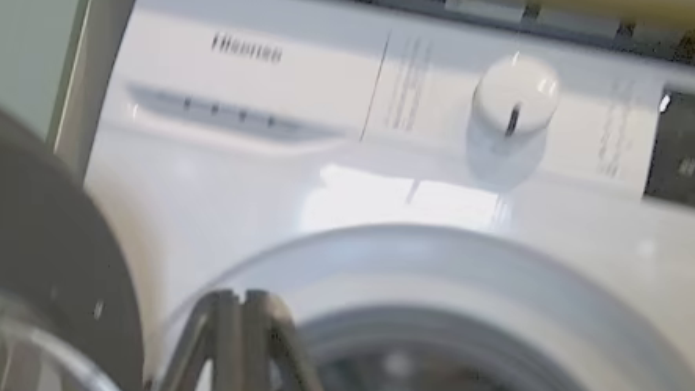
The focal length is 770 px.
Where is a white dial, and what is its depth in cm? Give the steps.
Location: (520, 85)
Edge pixels: (496, 131), (539, 60)
Apparent span = sqrt((539 - 496)^2 + (131 - 60)^2) = 83 px
Actual span: about 5.4 cm
Distance from the camera = focal length * actual span / apparent span = 770 * 5.4 / 83 = 50.1 cm
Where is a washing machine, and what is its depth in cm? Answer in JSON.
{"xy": [603, 253], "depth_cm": 49.6}
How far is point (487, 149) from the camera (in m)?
0.513
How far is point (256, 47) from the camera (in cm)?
55.3
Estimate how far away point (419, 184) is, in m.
0.521
